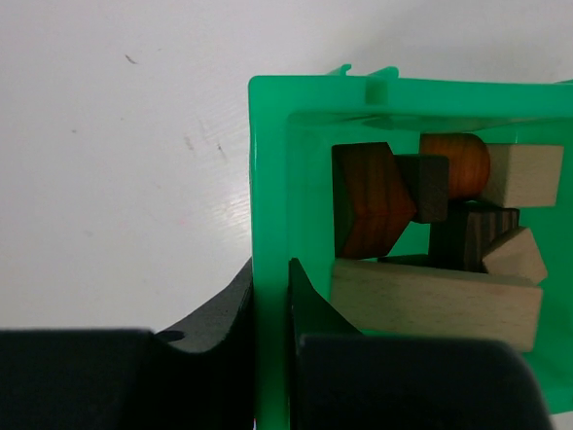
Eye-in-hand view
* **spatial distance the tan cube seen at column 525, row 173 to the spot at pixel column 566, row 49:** 13 centimeters
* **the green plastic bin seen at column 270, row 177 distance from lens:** 11 centimeters
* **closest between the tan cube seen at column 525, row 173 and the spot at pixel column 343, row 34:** the tan cube seen at column 525, row 173
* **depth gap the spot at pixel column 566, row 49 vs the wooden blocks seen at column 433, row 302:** 7 centimeters
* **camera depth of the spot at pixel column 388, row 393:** 3 centimeters
